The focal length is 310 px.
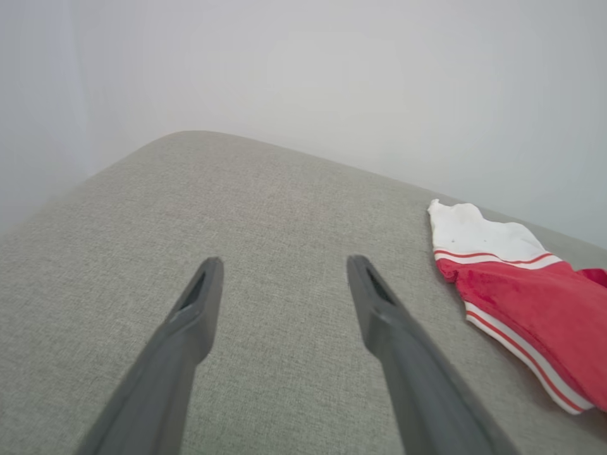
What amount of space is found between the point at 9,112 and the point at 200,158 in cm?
46.4

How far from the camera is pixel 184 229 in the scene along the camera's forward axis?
27.8 centimetres

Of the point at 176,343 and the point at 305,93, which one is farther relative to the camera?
the point at 305,93

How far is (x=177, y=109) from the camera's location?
2.091 ft

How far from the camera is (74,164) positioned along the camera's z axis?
0.738m

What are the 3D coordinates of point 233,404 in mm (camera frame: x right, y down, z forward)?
(-41, 105, 184)

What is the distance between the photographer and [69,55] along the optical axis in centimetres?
60.9

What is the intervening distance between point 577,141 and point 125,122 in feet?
2.958

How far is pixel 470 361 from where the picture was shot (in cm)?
23.3

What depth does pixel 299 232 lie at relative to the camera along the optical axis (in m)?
0.305

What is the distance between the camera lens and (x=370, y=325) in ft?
0.263

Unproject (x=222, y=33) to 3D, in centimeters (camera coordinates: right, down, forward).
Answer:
(-14.5, -34.8, 53.6)

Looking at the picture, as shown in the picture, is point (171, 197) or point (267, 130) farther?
point (267, 130)

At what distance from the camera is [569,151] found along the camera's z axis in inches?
22.44

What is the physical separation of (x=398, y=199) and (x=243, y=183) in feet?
0.646

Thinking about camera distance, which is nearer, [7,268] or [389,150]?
[7,268]

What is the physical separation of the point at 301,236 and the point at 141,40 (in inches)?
21.76

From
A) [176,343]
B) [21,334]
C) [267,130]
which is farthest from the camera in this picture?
[267,130]

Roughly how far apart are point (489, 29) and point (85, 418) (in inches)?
26.15

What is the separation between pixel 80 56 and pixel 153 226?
0.580 metres

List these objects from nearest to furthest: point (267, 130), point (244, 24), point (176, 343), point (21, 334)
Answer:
point (176, 343) < point (21, 334) < point (244, 24) < point (267, 130)

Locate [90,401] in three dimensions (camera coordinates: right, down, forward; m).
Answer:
(-0.120, 0.099, 0.168)

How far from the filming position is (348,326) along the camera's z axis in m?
0.234
